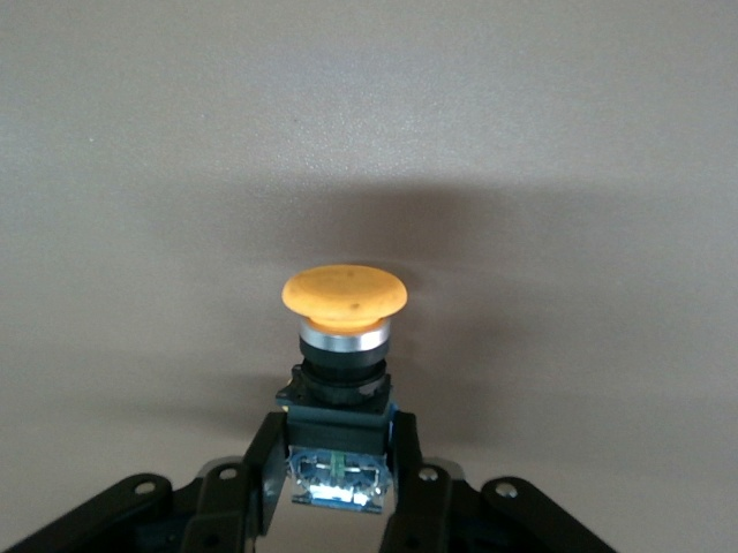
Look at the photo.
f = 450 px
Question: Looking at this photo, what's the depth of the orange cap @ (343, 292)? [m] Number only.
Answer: 0.14

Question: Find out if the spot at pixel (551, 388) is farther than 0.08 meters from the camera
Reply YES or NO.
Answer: YES

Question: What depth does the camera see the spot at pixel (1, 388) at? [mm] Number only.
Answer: 201

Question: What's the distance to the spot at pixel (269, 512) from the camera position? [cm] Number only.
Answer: 13

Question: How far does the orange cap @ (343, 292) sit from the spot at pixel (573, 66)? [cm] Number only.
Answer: 11

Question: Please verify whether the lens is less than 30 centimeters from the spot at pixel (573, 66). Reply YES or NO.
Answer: YES

